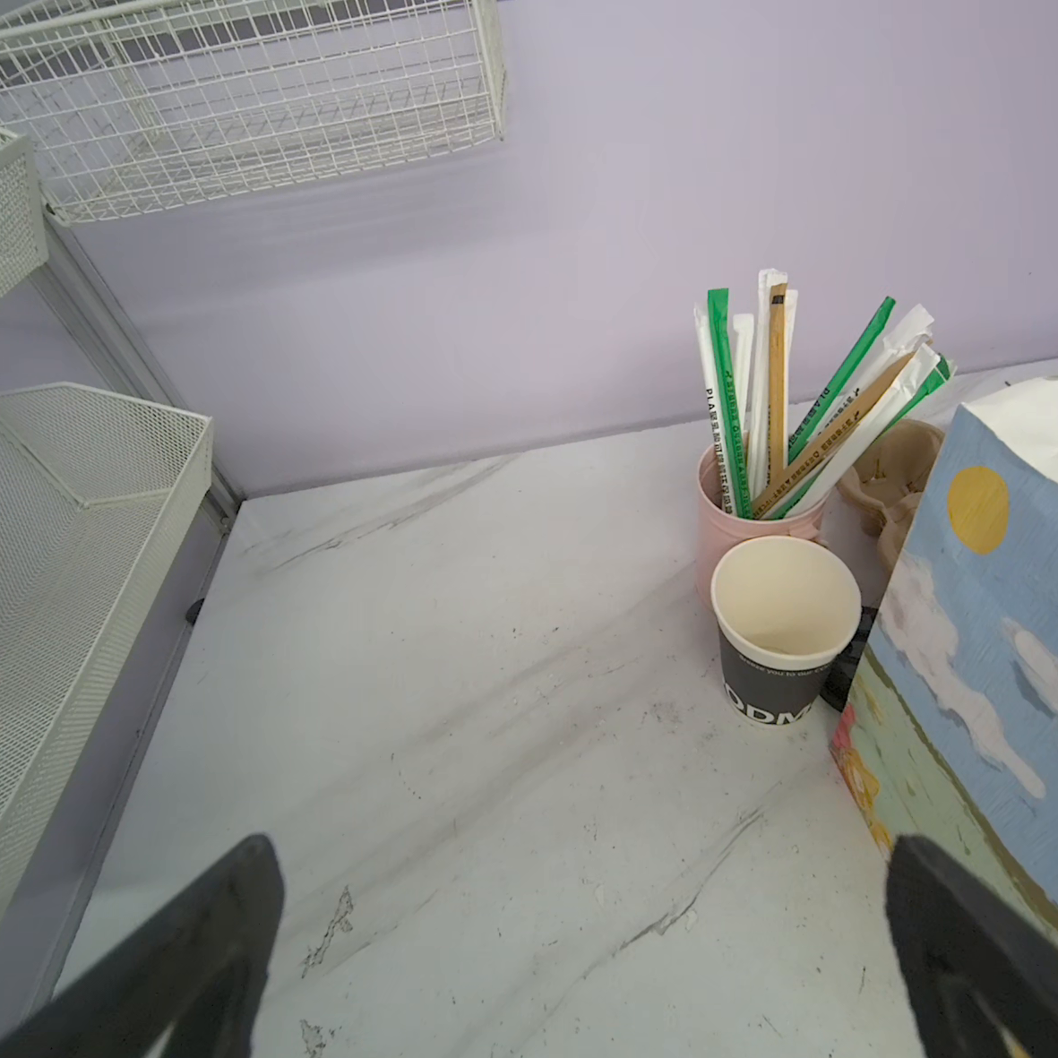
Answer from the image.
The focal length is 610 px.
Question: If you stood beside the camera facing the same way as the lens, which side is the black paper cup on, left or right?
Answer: right

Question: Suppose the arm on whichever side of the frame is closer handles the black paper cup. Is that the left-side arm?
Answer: no

